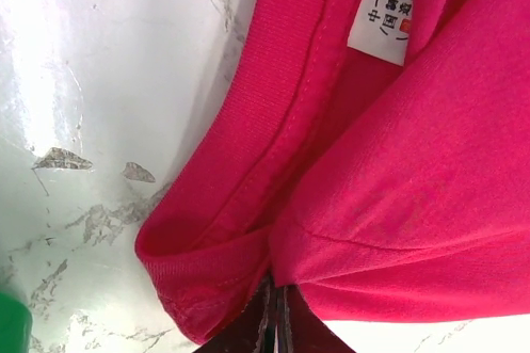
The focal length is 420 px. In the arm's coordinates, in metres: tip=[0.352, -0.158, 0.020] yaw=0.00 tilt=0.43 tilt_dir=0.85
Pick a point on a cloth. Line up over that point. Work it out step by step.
Cloth: pixel (467, 170)
Spot straight below the gripper: (269, 271)
Error right in the image ≈ 0.062 m
Error up in the image ≈ 0.042 m
Image right, in the arm's axes = (cos(yaw), sin(yaw)) = (cos(0.00), sin(0.00)) = (1.000, 0.000)
Image up, in the arm's axes = (-sin(yaw), cos(yaw)) = (0.000, 1.000)
Move = error right · image right + error up · image up = 0.062 · (1.000, 0.000) + 0.042 · (0.000, 1.000) = (0.062, 0.042) m
Goal = tip + move = (0.352, -0.158) + (0.062, 0.042) = (0.414, -0.116) m
Length of the move = √(0.062² + 0.042²) = 0.075 m
Lined up to begin with (within 0.02 m)? 0.075 ≥ 0.02, so no
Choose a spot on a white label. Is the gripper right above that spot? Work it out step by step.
White label: pixel (387, 21)
Spot straight below the gripper: (269, 271)
Error right in the image ≈ 0.030 m
Error up in the image ≈ 0.085 m
Image right, in the arm's axes = (cos(yaw), sin(yaw)) = (cos(0.00), sin(0.00)) = (1.000, 0.000)
Image up, in the arm's axes = (-sin(yaw), cos(yaw)) = (0.000, 1.000)
Move = error right · image right + error up · image up = 0.030 · (1.000, 0.000) + 0.085 · (0.000, 1.000) = (0.030, 0.085) m
Goal = tip + move = (0.352, -0.158) + (0.030, 0.085) = (0.382, -0.073) m
Length of the move = √(0.030² + 0.085²) = 0.090 m
Lined up (within 0.02 m)? 0.090 ≥ 0.02, so no
